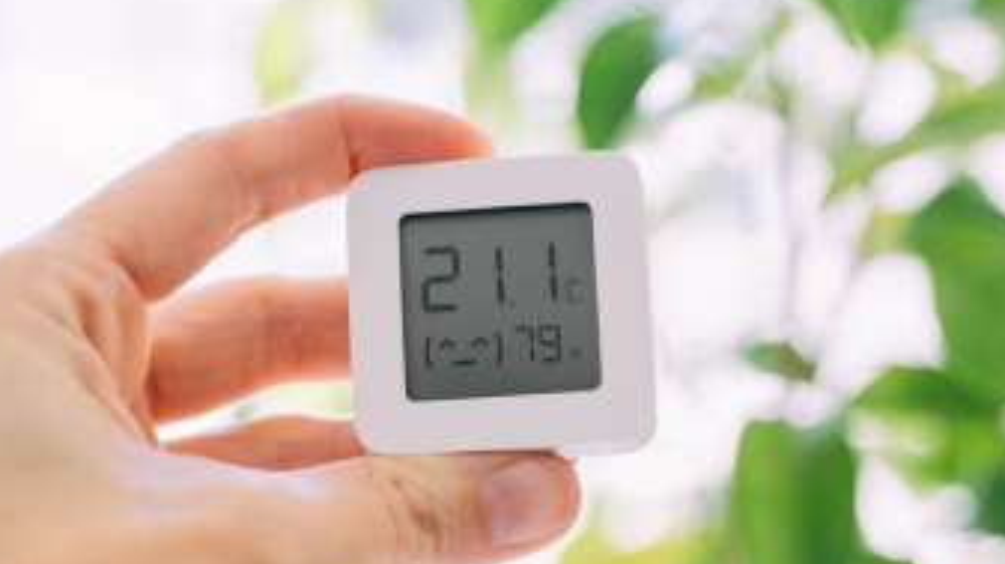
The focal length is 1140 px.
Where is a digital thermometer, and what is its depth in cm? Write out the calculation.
Pixel: (502, 305)
Edges: (350, 267), (651, 344)
Span in the image = √((651 - 350)² + (344 - 267)²) = 311 px
Real span ≈ 4.4 cm
Distance = focal length × real span / span in the image = 1140 × 4.4 / 311 = 16.1 cm
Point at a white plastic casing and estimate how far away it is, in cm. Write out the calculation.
Pixel: (520, 413)
Edges: (350, 252), (651, 365)
Span in the image = √((651 - 350)² + (365 - 252)²) = 322 px
Real span ≈ 4.6 cm
Distance = focal length × real span / span in the image = 1140 × 4.6 / 322 = 16.3 cm
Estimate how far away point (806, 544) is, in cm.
14.1
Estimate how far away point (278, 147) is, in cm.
15.9
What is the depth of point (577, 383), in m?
0.16
